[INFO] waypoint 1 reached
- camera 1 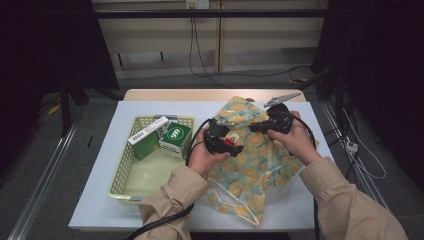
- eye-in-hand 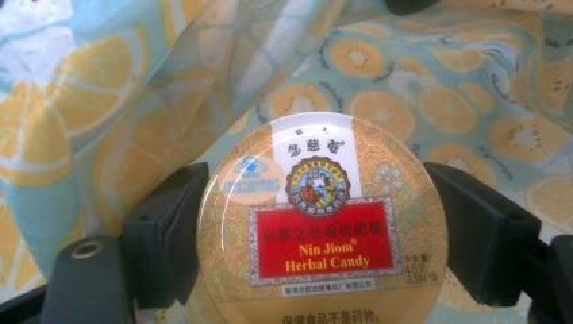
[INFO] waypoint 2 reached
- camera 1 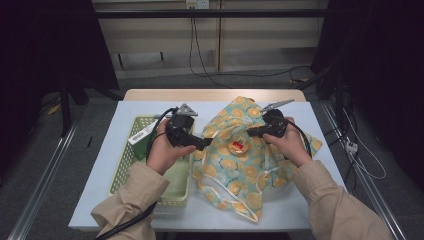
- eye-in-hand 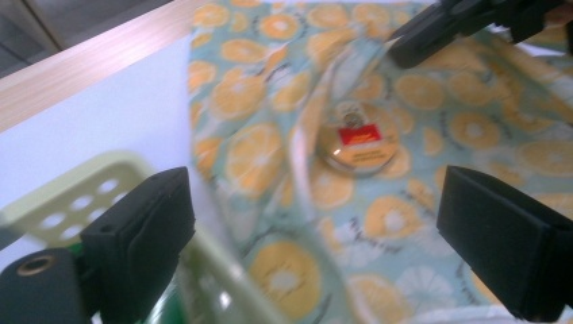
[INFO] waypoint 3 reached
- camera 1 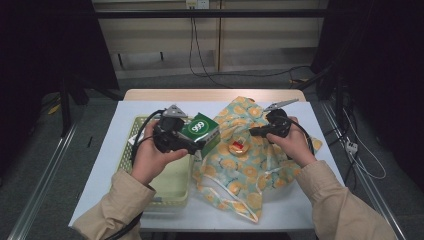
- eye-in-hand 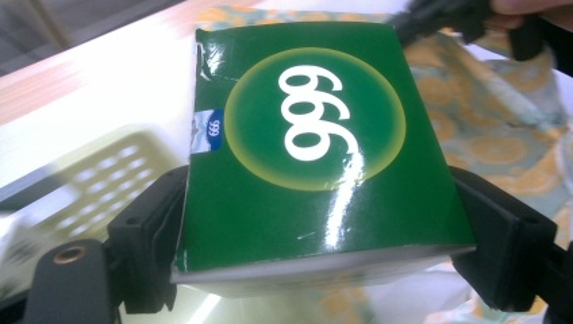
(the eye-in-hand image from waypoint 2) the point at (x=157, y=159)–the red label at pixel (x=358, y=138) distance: 7in
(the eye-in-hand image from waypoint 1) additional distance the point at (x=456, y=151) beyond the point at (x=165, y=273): 6in
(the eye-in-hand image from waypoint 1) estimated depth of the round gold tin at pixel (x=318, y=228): 3in
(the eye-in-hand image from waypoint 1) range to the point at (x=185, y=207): 3in
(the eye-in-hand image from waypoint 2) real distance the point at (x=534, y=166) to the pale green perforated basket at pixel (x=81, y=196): 14in
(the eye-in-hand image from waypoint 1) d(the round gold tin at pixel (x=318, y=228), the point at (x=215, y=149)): 5in
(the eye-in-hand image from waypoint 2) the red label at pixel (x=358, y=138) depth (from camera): 10in
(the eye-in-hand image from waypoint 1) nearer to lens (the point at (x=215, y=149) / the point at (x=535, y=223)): the point at (x=535, y=223)
